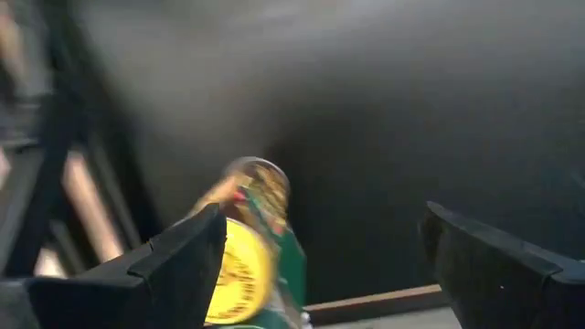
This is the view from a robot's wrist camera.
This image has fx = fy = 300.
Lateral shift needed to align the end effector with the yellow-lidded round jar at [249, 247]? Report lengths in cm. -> left: 3 cm
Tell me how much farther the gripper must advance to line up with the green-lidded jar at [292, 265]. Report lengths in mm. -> 56 mm
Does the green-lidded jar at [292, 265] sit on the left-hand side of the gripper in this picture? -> yes
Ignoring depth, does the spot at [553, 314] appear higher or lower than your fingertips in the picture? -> lower
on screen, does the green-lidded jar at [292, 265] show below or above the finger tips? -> below
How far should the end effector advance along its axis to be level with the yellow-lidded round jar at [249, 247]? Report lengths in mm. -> 6 mm
